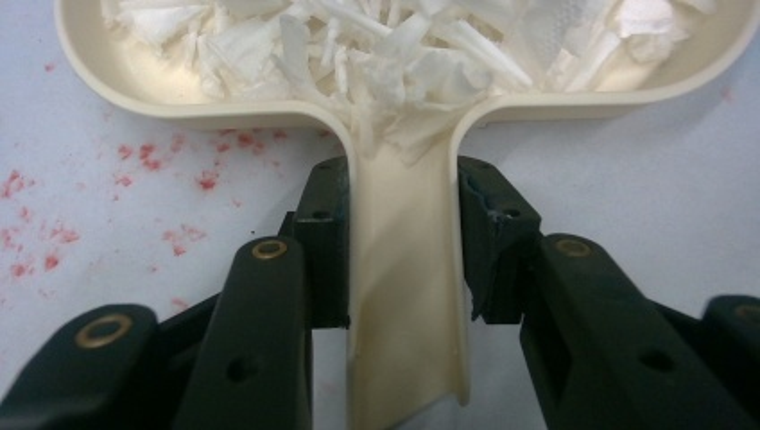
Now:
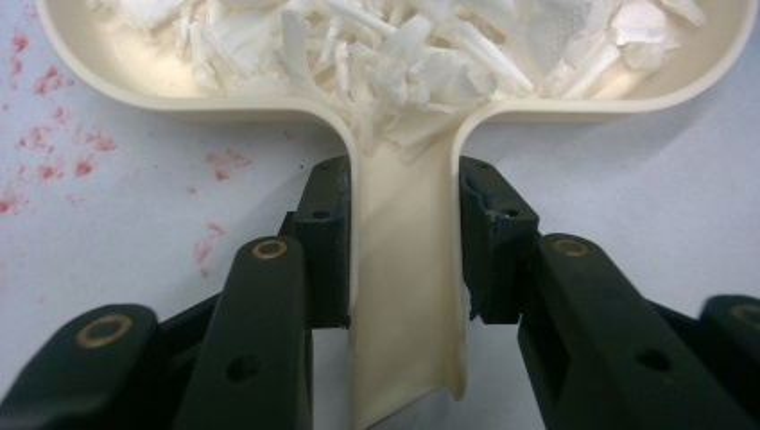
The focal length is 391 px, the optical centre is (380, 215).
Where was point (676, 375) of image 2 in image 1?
on the gripper
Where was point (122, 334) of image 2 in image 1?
on the gripper
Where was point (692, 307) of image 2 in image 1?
hidden
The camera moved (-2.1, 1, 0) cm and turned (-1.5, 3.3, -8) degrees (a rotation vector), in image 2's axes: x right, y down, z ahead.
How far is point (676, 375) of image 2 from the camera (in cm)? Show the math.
In image 1: it moves with the camera, so can't triangulate
Depth by eye ≈ 4.7 cm
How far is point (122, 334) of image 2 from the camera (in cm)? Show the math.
In image 1: it moves with the camera, so can't triangulate
Depth by eye ≈ 5.3 cm
